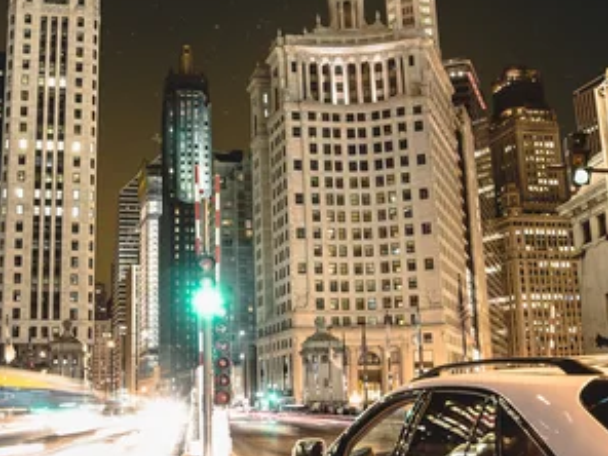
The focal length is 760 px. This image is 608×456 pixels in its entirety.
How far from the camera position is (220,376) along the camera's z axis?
16050 mm

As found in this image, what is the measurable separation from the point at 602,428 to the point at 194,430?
2496 centimetres

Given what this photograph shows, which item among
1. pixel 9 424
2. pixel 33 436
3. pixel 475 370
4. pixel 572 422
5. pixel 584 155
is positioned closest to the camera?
pixel 572 422

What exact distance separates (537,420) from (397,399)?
4.68ft

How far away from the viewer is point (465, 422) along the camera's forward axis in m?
4.15

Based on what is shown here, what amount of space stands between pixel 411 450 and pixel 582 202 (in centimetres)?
6151

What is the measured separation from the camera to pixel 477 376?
13.9 feet

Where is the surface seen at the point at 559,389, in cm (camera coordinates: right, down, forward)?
(110, 70, 353)

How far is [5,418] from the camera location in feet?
196

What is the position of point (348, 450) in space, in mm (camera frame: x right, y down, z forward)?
(279, 1515, 5279)

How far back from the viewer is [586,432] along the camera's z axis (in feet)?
10.7

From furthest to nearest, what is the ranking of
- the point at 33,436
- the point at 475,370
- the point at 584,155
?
the point at 33,436 → the point at 584,155 → the point at 475,370

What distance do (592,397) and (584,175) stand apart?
13.0 m

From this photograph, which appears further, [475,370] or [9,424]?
[9,424]

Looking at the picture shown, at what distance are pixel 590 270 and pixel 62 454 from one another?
46139 millimetres

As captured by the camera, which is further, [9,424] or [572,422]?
[9,424]

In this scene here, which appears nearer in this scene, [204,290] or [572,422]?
[572,422]

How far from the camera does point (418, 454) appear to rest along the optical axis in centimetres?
438

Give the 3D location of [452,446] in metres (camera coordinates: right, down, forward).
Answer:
(0.76, 1.15, 4.16)

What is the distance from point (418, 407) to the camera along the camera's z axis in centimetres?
459

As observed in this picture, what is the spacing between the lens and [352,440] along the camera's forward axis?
17.1 feet

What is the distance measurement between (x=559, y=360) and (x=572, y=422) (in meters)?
0.68
